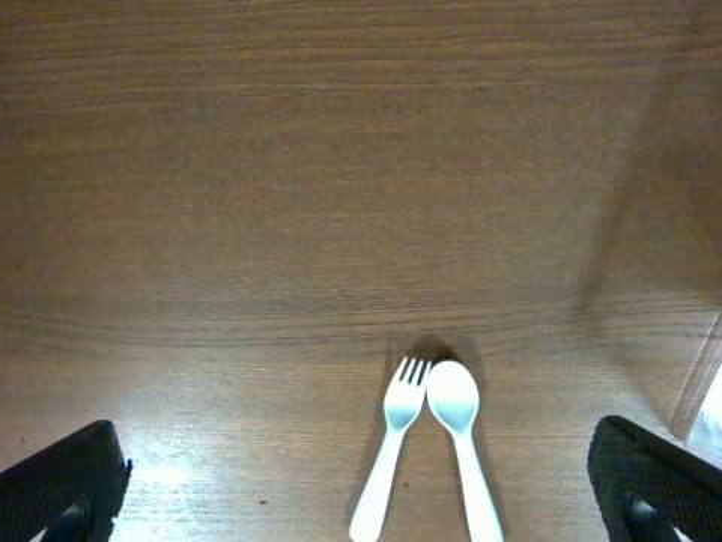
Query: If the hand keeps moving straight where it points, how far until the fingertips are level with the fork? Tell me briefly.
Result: 194 millimetres along the approach axis.
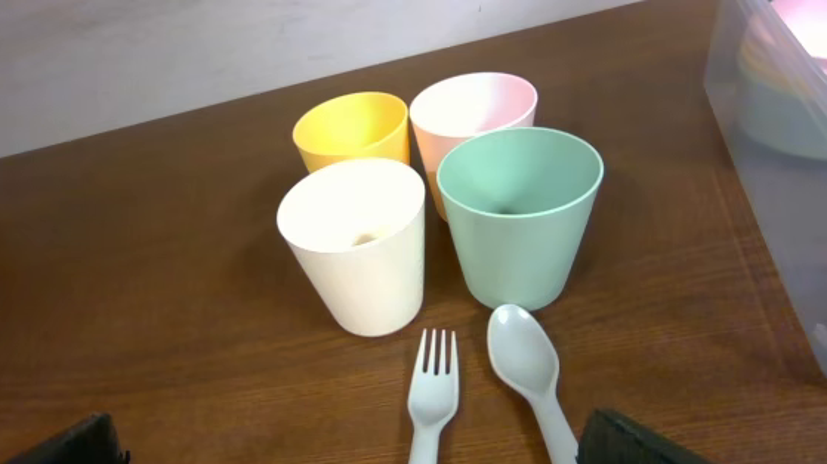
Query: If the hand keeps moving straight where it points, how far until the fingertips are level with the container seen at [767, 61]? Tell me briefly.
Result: 223 millimetres along the approach axis.
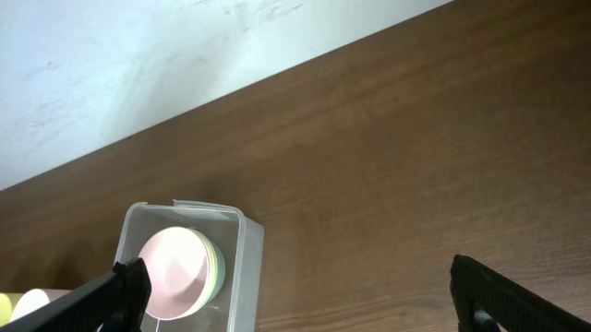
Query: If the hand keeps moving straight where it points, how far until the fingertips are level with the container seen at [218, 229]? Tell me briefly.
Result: 320 millimetres along the approach axis.
